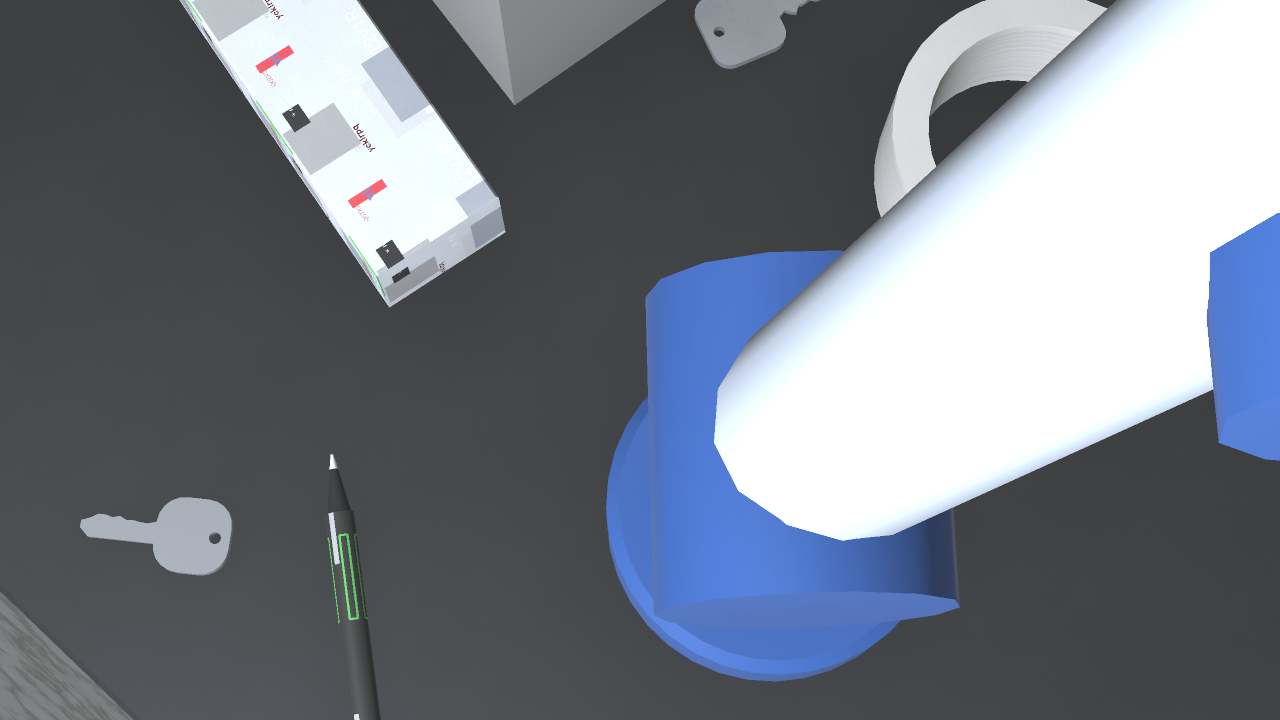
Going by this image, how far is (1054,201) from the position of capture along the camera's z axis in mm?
306

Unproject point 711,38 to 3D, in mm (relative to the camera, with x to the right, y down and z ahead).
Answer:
(26, -115, 690)

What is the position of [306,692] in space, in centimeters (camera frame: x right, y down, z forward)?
(-11.0, 11.0, 63.7)

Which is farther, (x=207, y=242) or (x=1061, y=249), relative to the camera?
(x=207, y=242)

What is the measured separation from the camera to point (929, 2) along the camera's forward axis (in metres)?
0.70

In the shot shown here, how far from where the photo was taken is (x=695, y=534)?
1.647ft

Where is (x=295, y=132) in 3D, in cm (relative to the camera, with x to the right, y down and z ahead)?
(-11.5, -7.6, 64.3)

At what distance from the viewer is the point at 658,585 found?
520mm

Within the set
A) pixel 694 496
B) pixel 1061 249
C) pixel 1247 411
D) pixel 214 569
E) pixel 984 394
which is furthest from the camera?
pixel 214 569

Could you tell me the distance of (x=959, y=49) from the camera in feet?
2.11

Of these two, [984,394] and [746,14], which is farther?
[746,14]

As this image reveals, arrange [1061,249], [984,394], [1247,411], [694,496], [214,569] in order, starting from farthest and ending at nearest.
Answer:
1. [214,569]
2. [694,496]
3. [984,394]
4. [1061,249]
5. [1247,411]

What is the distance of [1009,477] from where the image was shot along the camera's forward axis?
415 millimetres

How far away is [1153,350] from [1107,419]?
0.04 m

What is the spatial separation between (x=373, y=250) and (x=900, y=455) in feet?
0.89

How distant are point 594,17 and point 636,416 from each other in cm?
14.3

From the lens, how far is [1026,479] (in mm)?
656

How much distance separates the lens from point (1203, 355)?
0.31m

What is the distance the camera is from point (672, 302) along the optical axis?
52.3cm

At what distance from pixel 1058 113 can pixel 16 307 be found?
459 millimetres

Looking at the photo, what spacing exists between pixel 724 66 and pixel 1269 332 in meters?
0.44

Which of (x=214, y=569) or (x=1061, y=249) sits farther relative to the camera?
(x=214, y=569)

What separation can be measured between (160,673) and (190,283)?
13.4 centimetres
